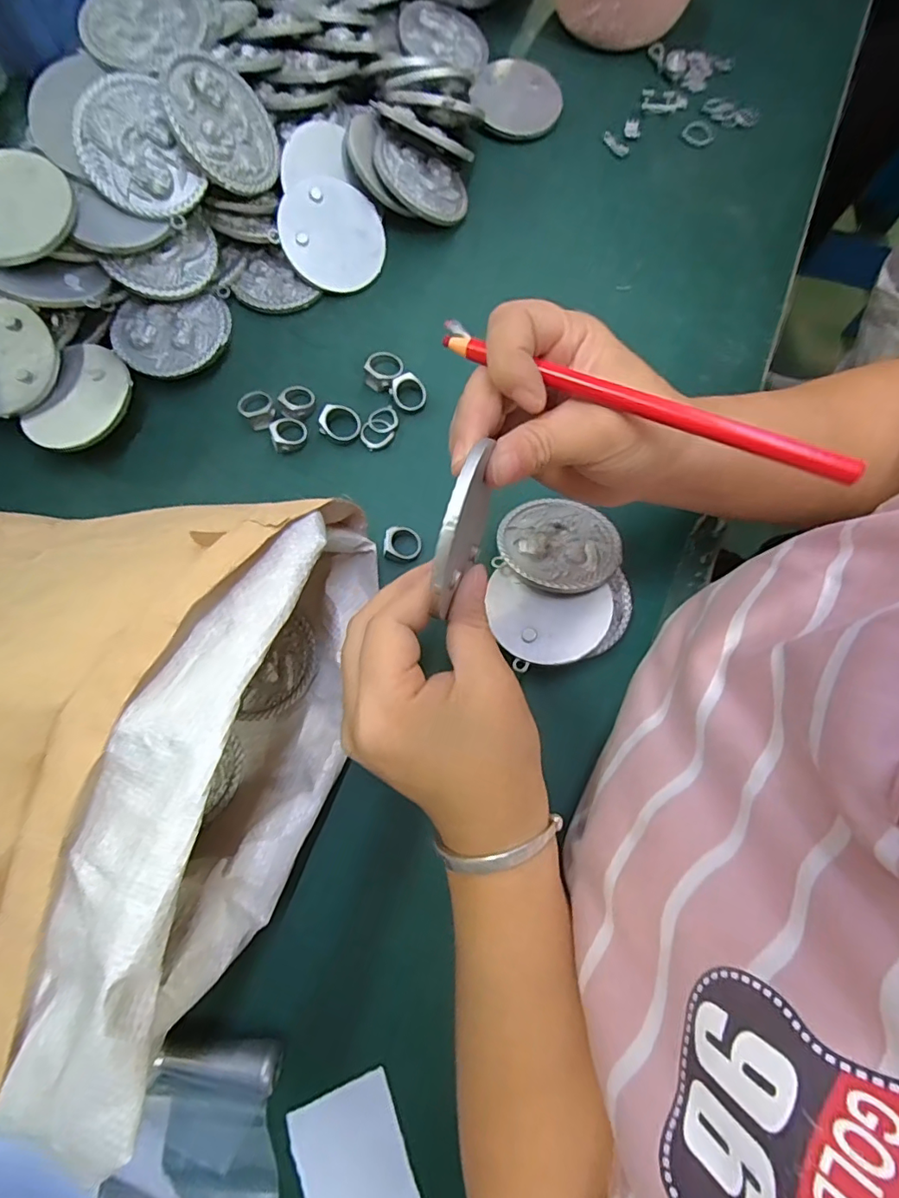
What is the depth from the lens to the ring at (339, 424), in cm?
35.6
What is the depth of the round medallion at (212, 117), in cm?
33.6
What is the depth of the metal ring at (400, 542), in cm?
33.5
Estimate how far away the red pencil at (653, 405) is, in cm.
20.5
